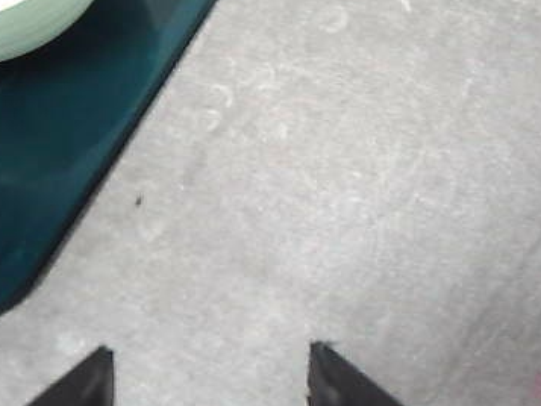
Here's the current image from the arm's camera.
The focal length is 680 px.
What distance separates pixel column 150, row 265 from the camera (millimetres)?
254
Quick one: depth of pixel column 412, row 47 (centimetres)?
29.6
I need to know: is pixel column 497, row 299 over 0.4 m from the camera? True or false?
False.
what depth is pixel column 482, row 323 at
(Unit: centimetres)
24.9
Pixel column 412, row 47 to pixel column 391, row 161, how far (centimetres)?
5.5
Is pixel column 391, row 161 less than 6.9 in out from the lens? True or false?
False.
